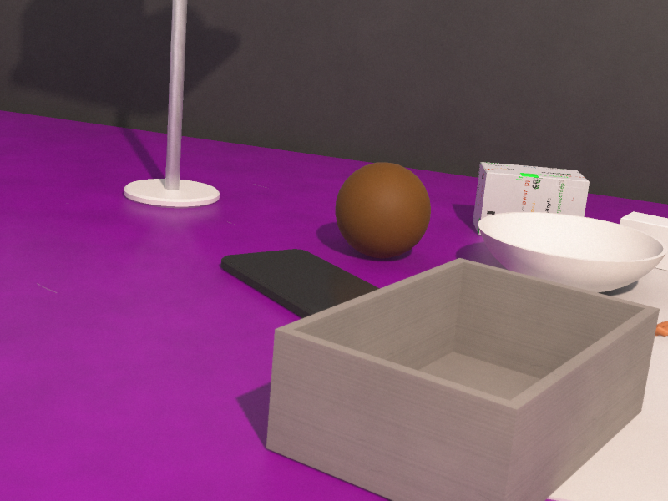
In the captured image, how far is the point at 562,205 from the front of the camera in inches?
33.96

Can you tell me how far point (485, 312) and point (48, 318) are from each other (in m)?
0.253

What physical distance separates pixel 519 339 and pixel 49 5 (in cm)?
91.1

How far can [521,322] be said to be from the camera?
1.836ft

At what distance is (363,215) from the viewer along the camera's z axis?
0.743 m

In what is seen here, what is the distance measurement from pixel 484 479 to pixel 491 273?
0.614 ft

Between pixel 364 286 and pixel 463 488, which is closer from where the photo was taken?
pixel 463 488

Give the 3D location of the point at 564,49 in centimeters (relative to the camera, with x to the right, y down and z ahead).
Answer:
(24.7, -21.5, 109.3)

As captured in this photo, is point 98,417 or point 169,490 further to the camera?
point 98,417

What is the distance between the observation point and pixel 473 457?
1.304 feet

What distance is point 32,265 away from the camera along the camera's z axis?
2.264 ft

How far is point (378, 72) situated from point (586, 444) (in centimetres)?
75.5

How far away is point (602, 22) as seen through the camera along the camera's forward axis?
1075mm

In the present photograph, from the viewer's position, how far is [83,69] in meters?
1.274

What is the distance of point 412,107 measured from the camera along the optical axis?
3.801 feet

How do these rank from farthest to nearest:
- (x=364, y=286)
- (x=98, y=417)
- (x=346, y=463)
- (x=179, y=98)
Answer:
1. (x=179, y=98)
2. (x=364, y=286)
3. (x=98, y=417)
4. (x=346, y=463)

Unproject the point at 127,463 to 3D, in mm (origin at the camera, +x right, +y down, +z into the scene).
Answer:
(-89, 91, 437)
